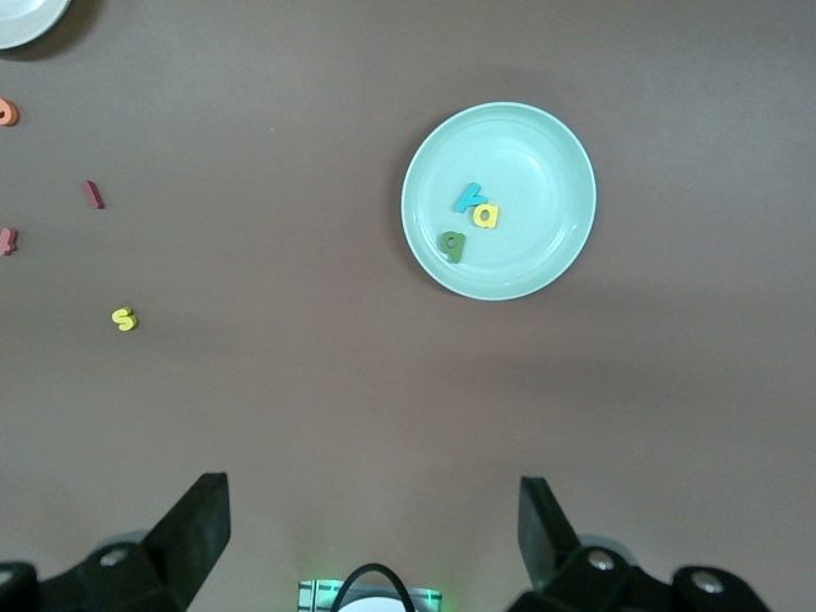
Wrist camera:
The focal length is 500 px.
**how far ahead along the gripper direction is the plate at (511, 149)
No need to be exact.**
About 14in along the axis.

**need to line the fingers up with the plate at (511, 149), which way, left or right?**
That's right.

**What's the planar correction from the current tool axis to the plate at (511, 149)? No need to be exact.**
Shift 5in right and 7in up.

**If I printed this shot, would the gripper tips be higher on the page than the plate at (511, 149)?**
No.

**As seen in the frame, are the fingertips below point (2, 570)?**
No.

